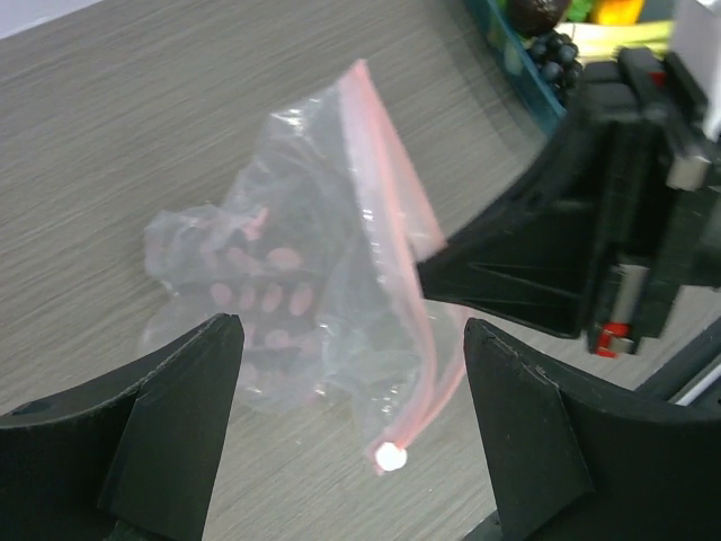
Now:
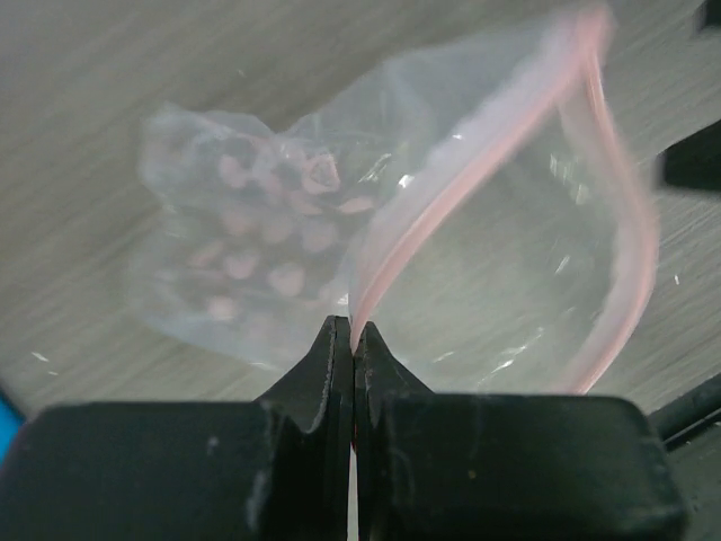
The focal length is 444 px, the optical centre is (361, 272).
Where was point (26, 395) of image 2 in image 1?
out of view
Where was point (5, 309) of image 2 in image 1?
out of view
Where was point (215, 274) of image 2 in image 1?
hidden
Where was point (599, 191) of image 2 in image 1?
hidden
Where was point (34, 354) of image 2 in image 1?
out of view
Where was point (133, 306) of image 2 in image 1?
hidden
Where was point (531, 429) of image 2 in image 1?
on the gripper
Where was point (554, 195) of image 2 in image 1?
hidden
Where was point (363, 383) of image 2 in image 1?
on the gripper
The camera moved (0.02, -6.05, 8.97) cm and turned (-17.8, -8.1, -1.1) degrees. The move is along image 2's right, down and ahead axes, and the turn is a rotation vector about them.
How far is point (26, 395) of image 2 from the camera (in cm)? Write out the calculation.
Match in image 1: out of view, so can't triangulate
Depth by eye: about 38.0 cm
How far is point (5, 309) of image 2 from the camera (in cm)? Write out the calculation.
Match in image 1: out of view, so can't triangulate
Depth by eye: about 37.1 cm
